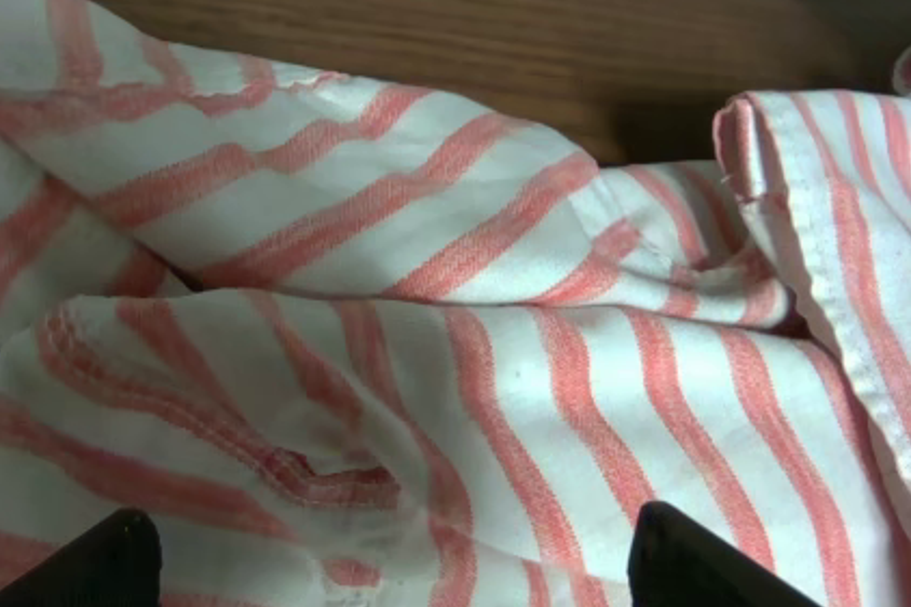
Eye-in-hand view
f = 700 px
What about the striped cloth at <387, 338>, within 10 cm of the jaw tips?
yes
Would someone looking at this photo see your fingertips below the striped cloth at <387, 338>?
yes
